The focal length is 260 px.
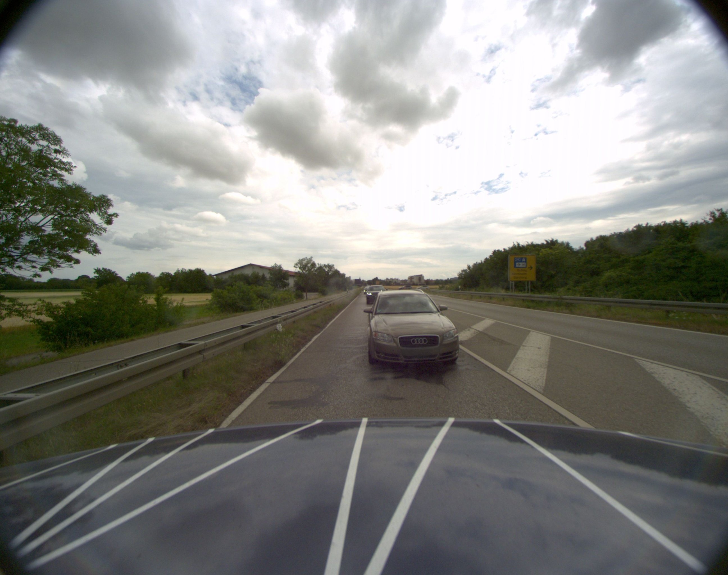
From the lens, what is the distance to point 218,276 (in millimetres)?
75995

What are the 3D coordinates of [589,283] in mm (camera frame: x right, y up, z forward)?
(18558, 584, 21137)

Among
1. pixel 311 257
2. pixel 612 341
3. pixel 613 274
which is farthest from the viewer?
pixel 311 257

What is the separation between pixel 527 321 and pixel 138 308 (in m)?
17.0

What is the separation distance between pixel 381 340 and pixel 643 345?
22.3ft

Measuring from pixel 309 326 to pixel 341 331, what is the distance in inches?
49.2

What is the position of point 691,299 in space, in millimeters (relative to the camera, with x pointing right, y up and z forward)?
(18514, -515, 14536)

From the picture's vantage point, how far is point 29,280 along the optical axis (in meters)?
7.36

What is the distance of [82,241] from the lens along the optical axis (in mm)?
6394

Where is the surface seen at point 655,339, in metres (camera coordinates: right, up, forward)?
(7.86, -1.33, 6.91)

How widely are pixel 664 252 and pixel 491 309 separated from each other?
14106mm

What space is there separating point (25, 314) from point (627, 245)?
3501 centimetres

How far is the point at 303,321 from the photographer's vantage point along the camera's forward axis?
1052 centimetres

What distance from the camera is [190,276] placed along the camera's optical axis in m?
75.6

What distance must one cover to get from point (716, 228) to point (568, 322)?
58.3 ft

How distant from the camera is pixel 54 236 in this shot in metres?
6.30

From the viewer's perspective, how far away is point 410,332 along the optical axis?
464 cm

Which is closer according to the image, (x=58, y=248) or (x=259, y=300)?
(x=58, y=248)

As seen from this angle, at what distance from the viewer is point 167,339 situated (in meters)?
9.30

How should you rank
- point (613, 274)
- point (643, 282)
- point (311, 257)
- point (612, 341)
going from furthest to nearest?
point (311, 257) → point (613, 274) → point (643, 282) → point (612, 341)

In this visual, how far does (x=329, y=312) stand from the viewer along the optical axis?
14971 millimetres

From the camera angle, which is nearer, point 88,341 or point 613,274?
point 88,341

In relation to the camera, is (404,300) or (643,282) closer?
(404,300)
